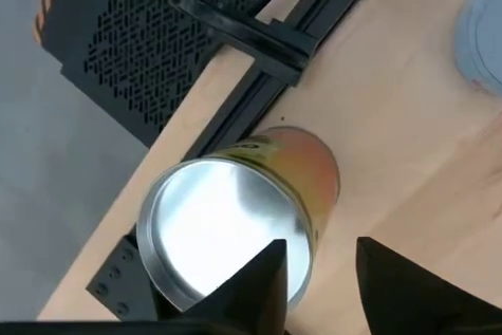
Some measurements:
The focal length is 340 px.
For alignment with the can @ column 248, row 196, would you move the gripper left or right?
Hmm, left.
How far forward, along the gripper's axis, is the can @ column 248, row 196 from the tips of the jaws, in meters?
Around 0.025 m forward.
